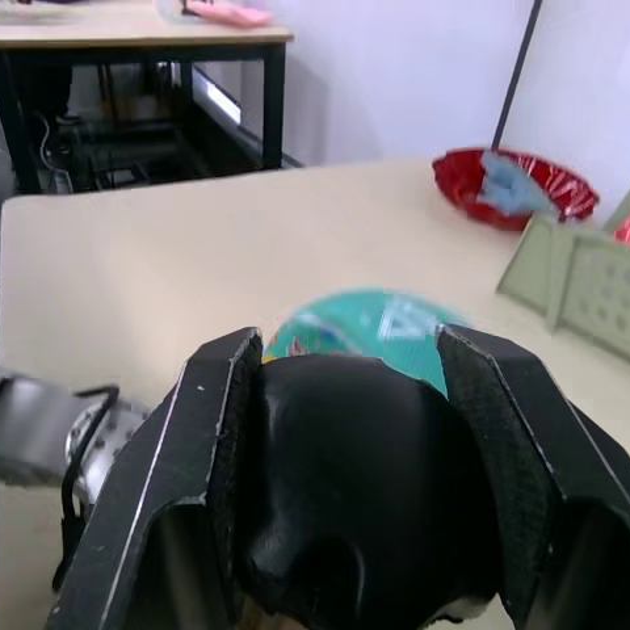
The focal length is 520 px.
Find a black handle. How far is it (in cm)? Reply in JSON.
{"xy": [358, 484], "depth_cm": 6.7}
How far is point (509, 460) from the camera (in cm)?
6.6
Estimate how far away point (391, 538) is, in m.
0.064
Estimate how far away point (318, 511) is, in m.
0.065
